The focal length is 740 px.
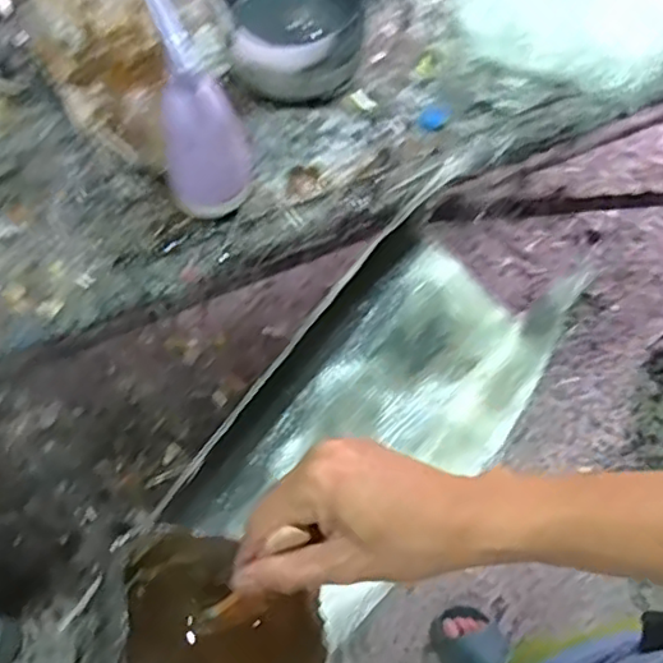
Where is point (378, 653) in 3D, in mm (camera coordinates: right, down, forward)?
(84, 572, 1274)

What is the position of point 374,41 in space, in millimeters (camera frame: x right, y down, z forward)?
(52, -350, 918)

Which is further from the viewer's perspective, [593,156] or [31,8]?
[593,156]

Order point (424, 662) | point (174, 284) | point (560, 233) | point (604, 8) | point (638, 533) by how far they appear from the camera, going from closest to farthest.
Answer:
point (638, 533)
point (174, 284)
point (604, 8)
point (424, 662)
point (560, 233)

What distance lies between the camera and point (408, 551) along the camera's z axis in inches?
13.71

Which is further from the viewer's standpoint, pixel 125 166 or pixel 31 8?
pixel 31 8

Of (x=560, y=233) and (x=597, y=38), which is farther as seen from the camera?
(x=560, y=233)

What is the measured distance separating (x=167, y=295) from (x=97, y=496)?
749 mm

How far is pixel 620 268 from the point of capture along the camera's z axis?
5.458 feet

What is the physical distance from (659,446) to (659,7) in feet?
2.975

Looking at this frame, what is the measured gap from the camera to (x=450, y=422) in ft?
1.919

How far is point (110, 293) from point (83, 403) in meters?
0.755

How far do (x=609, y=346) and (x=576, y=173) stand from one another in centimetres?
44.8

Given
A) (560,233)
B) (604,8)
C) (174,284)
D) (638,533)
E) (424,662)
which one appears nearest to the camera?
(638,533)

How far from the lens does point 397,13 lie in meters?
0.931

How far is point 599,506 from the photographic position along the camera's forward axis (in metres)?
0.348

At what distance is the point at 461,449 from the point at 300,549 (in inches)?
9.52

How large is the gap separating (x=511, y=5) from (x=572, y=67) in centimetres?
10.5

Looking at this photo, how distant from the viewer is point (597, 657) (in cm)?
53.9

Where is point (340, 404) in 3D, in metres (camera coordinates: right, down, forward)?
(0.007, 0.057, 0.566)

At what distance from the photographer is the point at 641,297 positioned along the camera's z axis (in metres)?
1.634

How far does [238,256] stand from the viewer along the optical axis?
80.7cm

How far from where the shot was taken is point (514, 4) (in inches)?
35.99
